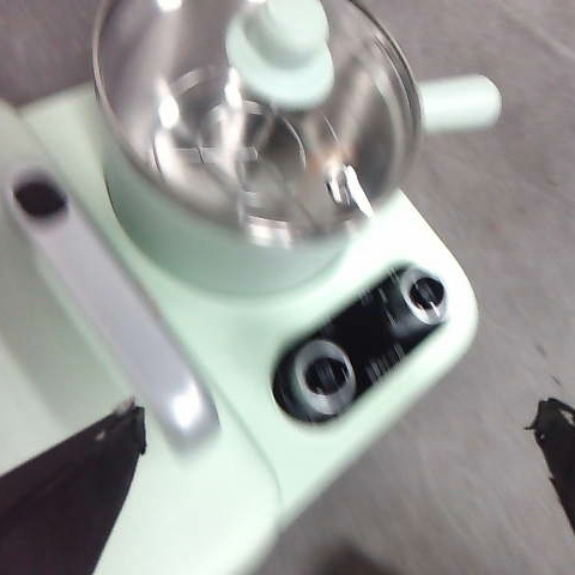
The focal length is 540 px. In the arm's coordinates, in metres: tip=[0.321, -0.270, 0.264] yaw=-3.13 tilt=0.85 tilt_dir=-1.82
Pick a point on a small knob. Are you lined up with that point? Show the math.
Small knob: at (282, 49)
Spot straight below the gripper: (255, 489)
Gap right in the picture ≈ -0.014 m, ignoring height (the point only appears right of the landing spot because of the viewpoint)
Gap up in the picture ≈ 0.164 m
Picture right, in the arm's axes = (cos(yaw), sin(yaw)) = (cos(-3.13), sin(-3.13)) = (-1.000, -0.012)
Picture up, in the arm's axes = (-sin(yaw), cos(yaw)) = (0.012, -1.000)
Move = gap right × picture right + gap up × picture up = -0.014 × (-1.000, -0.012) + 0.164 × (0.012, -1.000) = (0.016, -0.164) m
Target = tip + move = (0.321, -0.270) + (0.016, -0.164) = (0.337, -0.434) m
Length of the move = √(0.016² + (-0.164)²) = 0.165 m
Lined up (within 0.02 m)? 0.165 ≥ 0.02, so no
